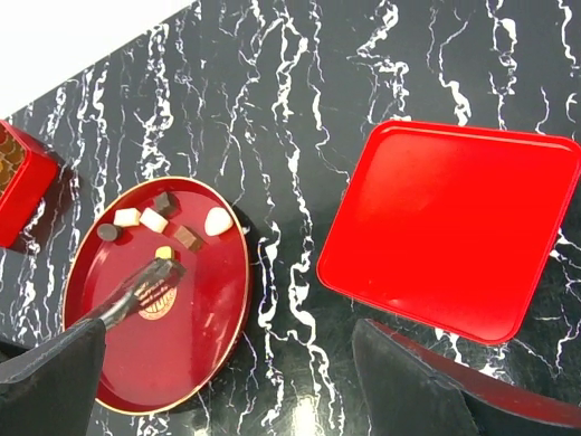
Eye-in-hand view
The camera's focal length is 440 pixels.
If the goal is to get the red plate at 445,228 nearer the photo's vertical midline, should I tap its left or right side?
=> Right
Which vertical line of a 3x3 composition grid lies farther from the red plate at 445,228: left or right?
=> Left
